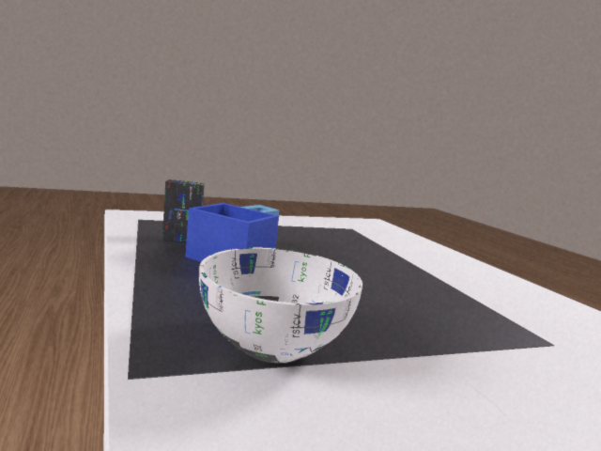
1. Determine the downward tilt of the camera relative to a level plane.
13°
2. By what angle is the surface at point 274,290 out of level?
57°
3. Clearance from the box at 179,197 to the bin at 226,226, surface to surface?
2.9 centimetres
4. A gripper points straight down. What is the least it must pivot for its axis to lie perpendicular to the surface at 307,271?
79°
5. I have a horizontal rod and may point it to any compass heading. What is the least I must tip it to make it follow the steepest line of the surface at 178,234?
90°
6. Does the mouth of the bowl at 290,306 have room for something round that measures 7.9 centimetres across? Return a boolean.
true
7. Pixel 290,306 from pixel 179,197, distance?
38.4 centimetres
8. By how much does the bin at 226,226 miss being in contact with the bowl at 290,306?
11.0 centimetres
